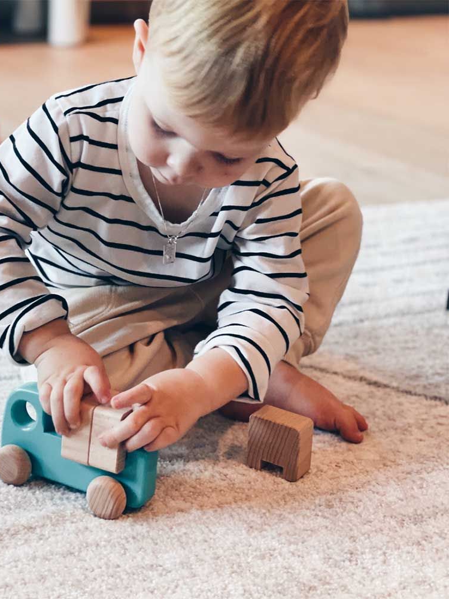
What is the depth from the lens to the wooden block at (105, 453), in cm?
144.9
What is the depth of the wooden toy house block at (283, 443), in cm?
152.9
